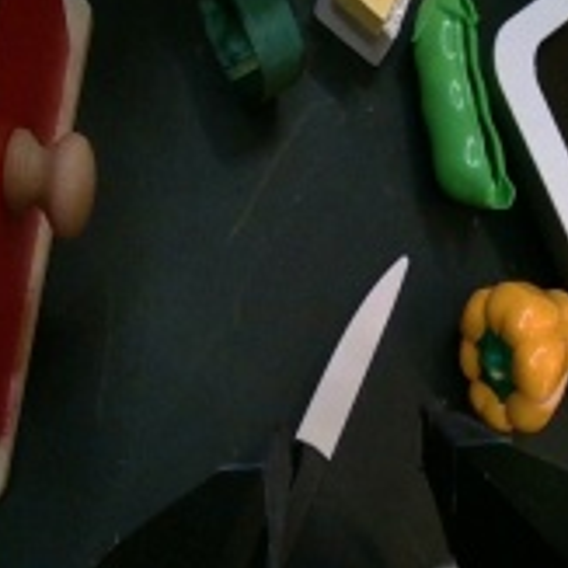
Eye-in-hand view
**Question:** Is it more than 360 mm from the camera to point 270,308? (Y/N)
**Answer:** N.

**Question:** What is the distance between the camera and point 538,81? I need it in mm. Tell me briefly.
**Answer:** Depth: 256 mm.

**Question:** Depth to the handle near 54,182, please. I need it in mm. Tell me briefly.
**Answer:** Close to 164 mm.

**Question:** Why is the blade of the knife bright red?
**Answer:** It isn't red; the blade is whitish.

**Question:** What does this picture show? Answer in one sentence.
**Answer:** A robot gripper's view of a dark surface with a knife between its jaws, surrounded by toy-like vegetables and other objects, including a red board with a wooden knob at the left.

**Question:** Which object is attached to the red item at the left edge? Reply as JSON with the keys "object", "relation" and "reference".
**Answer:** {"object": "wooden knob", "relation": "on", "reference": "red item"}

